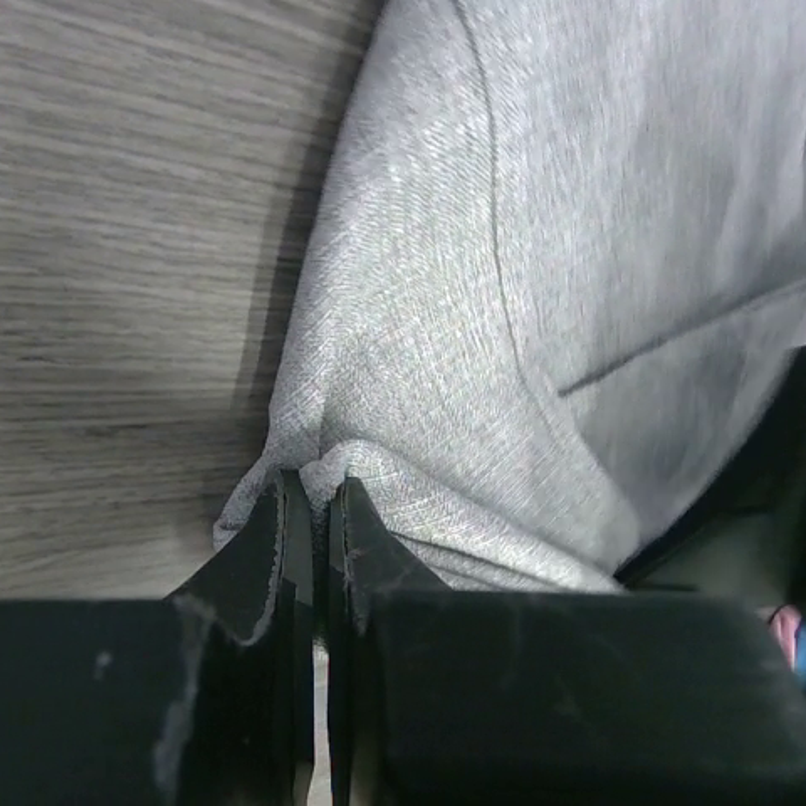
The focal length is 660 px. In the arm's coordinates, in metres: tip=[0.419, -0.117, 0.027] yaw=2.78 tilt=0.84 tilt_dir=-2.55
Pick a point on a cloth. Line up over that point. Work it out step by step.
Cloth: at (586, 225)
Where the gripper would land: (289, 472)
Error right in the picture ~ 0.092 m
Error up in the picture ~ 0.059 m
Picture right, in the arm's axes = (cos(yaw), sin(yaw)) = (cos(2.78), sin(2.78)) = (-0.935, 0.354)
Picture up, in the arm's axes = (-sin(yaw), cos(yaw)) = (-0.354, -0.935)
Move = error right * picture right + error up * picture up = 0.092 * (-0.935, 0.354) + 0.059 * (-0.354, -0.935) = (-0.107, -0.023) m
Target = tip + move = (0.419, -0.117) + (-0.107, -0.023) = (0.312, -0.140) m
Distance to move = sqrt((-0.107)**2 + (-0.023)**2) = 0.109 m
Lined up to begin with (within 0.02 m)? 0.109 >= 0.02, so no
